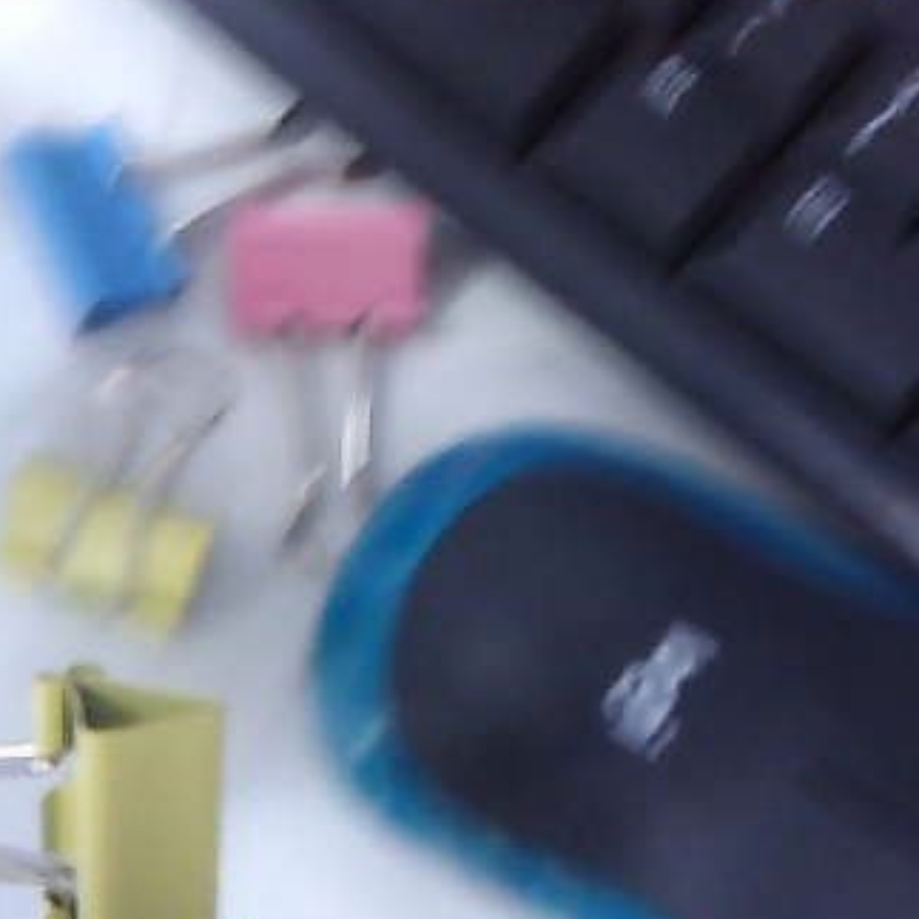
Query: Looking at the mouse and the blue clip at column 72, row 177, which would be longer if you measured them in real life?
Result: mouse
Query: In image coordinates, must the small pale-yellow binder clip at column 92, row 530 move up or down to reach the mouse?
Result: down
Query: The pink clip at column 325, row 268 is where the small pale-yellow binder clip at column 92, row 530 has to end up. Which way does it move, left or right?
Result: right
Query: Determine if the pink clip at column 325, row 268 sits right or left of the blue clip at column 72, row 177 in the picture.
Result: right
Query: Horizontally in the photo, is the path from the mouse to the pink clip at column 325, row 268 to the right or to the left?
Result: left
